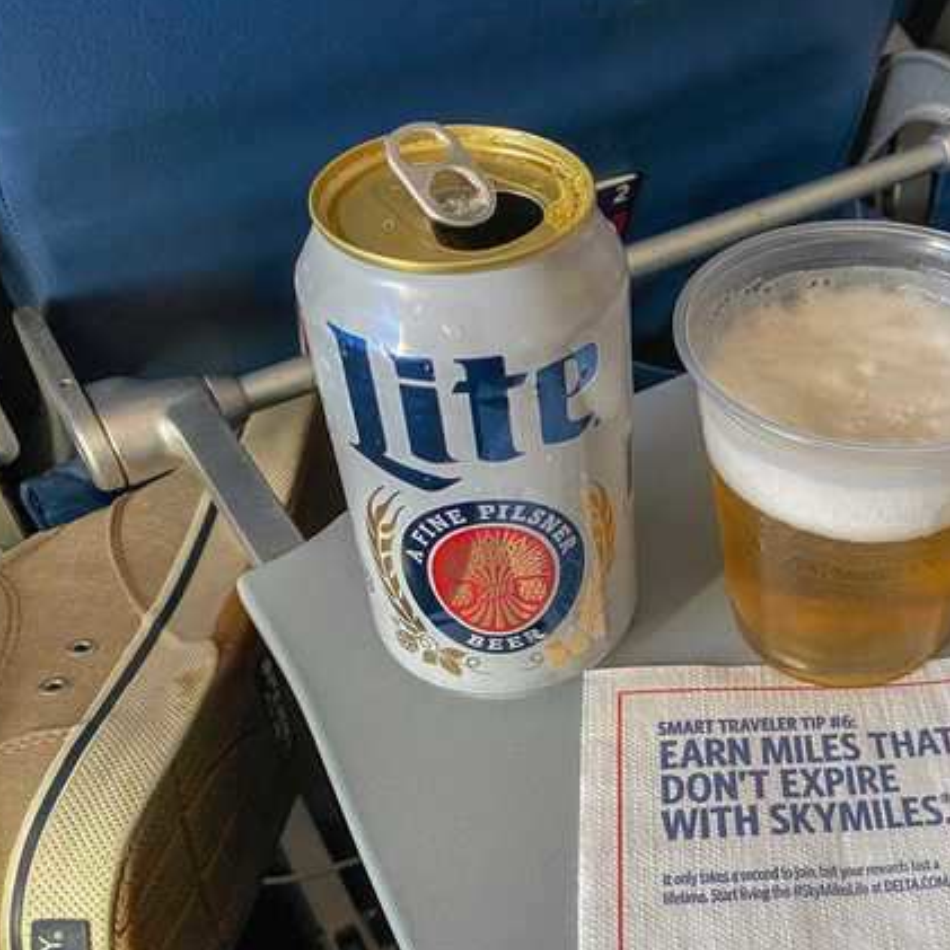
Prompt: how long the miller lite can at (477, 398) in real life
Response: 11.6 cm

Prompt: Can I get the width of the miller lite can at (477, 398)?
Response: 6.2 cm

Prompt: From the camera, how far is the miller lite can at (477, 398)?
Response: 37.4 cm

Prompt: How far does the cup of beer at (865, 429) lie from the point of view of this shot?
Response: 41.4 cm

